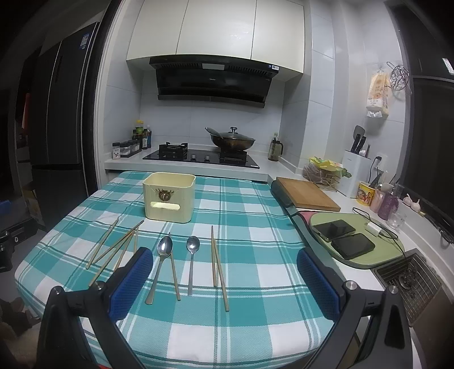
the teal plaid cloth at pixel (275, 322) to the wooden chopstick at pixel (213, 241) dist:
11.1 inches
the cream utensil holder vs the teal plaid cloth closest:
The teal plaid cloth
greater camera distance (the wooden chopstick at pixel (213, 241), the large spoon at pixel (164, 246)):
The wooden chopstick
